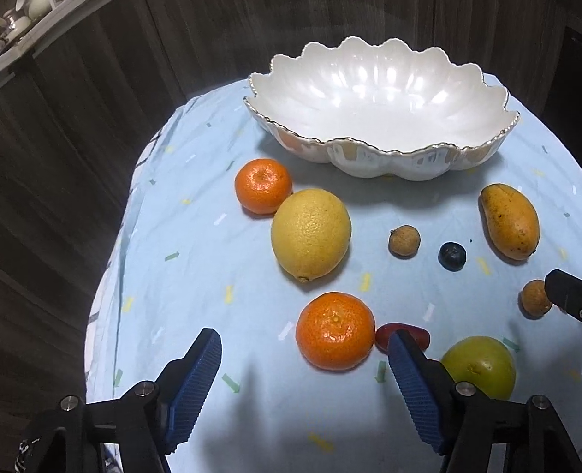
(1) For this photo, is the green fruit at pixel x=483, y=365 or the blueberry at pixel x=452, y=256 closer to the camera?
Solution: the green fruit
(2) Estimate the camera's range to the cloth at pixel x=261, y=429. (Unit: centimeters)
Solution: 14.2 cm
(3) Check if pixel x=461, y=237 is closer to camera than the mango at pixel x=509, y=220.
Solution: no
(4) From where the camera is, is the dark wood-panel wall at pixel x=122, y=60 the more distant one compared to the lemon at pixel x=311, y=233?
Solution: yes
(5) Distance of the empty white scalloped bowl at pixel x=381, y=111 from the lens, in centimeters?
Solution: 31.1 cm
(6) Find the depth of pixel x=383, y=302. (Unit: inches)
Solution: 7.1 in
